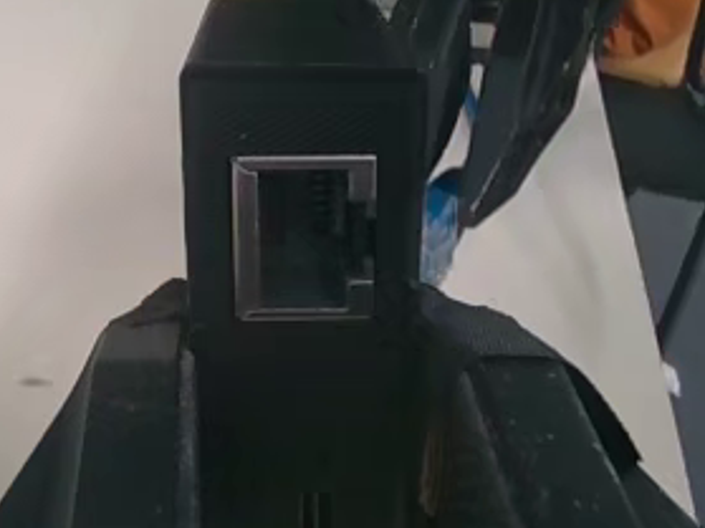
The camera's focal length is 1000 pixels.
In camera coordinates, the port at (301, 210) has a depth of 0.09 metres.
